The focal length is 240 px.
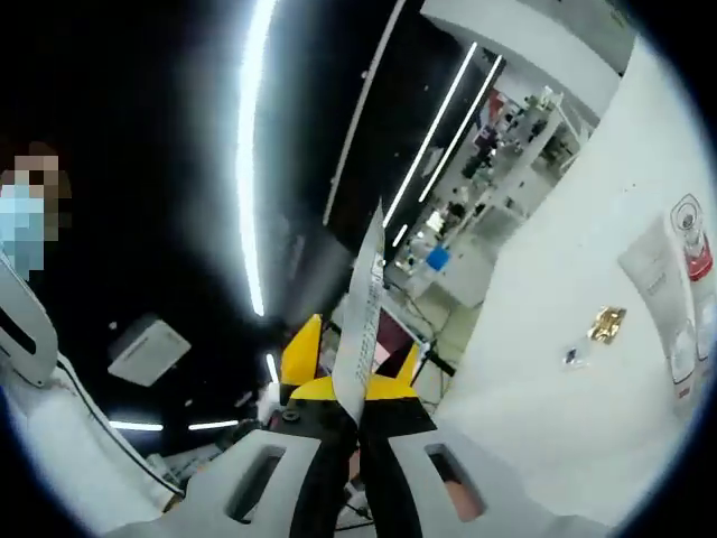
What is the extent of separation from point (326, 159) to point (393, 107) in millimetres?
1421

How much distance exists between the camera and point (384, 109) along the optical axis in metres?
2.936

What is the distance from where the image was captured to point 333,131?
2.641 metres

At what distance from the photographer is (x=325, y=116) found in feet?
7.897

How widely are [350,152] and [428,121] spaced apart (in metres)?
1.785

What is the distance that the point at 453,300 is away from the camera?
132.95 inches

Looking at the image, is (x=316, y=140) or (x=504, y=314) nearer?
(x=504, y=314)

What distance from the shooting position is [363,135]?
121.60 inches

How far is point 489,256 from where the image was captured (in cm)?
229.8

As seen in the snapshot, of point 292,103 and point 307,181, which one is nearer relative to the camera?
point 292,103

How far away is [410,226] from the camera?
5.460 metres

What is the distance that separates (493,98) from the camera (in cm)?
292.7

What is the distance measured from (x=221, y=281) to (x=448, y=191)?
4386mm

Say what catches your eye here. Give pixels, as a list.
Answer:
- thin flat sachet (361, 303)

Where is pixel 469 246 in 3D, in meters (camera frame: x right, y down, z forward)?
(1.284, -0.269, 2.410)

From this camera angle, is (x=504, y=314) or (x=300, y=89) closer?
(x=504, y=314)

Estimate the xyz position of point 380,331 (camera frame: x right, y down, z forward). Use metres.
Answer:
(0.089, 0.207, 0.787)

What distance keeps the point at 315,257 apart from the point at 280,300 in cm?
42.6
